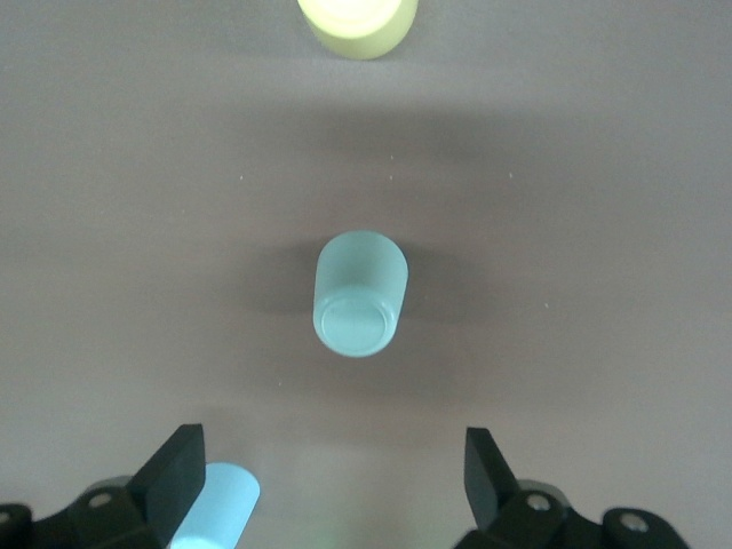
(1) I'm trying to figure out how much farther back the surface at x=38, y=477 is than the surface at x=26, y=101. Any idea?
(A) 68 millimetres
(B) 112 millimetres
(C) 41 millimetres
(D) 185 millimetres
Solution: (D)
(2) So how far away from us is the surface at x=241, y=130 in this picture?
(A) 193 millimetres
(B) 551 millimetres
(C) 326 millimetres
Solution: (C)
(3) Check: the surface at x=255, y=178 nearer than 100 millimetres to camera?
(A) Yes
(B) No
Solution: (B)
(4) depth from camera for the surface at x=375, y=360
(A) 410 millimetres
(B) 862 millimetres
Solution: (A)
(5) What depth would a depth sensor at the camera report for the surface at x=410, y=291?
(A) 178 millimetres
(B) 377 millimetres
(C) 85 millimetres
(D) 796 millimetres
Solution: (B)
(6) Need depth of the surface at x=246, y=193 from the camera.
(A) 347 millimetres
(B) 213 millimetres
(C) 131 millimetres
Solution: (A)
